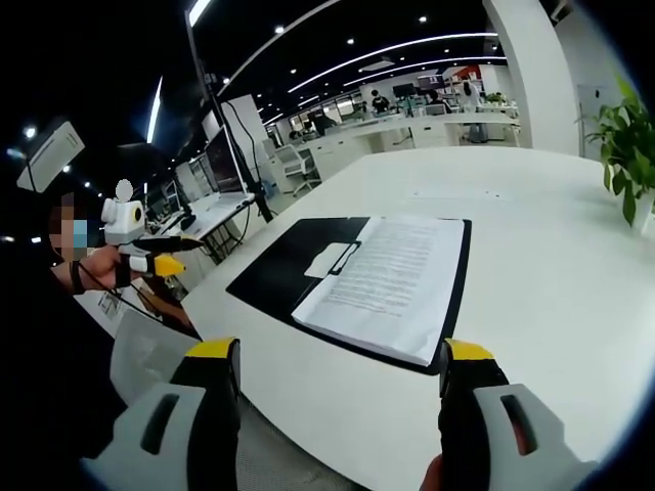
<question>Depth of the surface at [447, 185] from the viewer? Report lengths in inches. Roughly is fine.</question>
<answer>Roughly 21 in.</answer>
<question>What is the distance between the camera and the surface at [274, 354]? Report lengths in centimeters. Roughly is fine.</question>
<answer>Around 28 cm.</answer>
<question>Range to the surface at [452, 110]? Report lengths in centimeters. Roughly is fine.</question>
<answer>Looks like 314 cm.</answer>
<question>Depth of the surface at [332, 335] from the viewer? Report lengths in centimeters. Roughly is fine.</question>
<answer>That's 28 cm.</answer>
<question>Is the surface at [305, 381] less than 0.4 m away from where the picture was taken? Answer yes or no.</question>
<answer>Yes.</answer>
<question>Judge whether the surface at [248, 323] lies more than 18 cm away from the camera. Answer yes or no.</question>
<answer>Yes.</answer>
